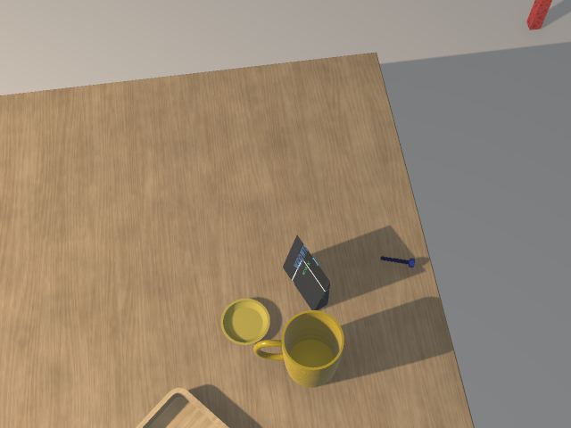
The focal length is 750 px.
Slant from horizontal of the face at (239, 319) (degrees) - 0°
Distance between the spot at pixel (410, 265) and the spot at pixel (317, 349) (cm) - 20.7 centimetres
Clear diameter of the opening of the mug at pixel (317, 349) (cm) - 8.2 centimetres
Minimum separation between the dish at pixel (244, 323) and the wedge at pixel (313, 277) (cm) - 6.3 centimetres
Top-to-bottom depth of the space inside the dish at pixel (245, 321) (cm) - 0.9 centimetres
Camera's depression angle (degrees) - 61°
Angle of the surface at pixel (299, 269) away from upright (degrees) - 17°
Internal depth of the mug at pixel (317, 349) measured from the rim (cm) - 10.3 centimetres
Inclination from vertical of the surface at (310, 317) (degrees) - 1°
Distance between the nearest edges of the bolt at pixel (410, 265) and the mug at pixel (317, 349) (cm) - 16.5 centimetres
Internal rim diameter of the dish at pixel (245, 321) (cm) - 7.0 centimetres
